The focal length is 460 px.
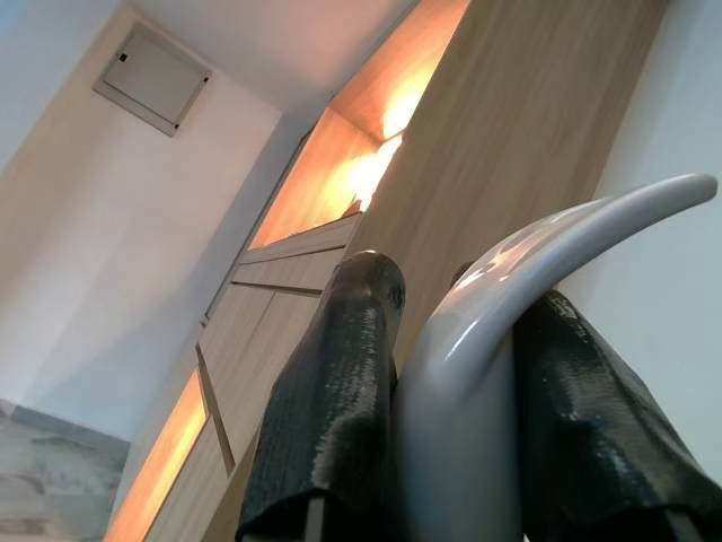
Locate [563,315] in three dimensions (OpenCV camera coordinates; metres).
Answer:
(0.030, 0.007, 0.066)

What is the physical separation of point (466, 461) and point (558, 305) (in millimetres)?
27

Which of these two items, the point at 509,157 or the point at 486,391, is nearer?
the point at 486,391

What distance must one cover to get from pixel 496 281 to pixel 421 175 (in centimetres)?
80.8

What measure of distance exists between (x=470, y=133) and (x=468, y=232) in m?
0.197

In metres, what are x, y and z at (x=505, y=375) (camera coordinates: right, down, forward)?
(0.021, 0.015, 0.065)

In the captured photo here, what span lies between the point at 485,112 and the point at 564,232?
0.929 meters

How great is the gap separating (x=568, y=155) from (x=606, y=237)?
1032mm

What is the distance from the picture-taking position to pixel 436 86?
876 millimetres

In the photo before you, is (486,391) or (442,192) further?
(442,192)

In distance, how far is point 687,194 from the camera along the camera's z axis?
63mm

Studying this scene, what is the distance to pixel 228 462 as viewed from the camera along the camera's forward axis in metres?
0.758

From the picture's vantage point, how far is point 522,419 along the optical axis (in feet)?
0.207

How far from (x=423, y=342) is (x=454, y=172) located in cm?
84.3

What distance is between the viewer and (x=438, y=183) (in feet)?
2.819

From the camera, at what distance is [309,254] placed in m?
1.007

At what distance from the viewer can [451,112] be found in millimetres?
883

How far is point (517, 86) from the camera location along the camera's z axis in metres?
0.950

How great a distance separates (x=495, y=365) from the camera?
6.4 centimetres

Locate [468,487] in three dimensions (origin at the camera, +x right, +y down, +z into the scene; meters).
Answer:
(0.014, 0.029, 0.061)

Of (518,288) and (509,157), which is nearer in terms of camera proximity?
(518,288)
